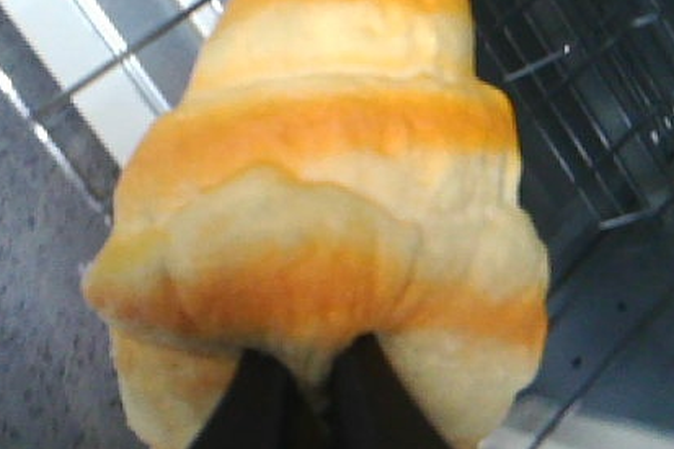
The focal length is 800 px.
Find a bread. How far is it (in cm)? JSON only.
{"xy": [322, 198], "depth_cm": 10.9}
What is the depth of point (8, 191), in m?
0.225
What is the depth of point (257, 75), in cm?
12.2
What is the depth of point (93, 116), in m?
0.201
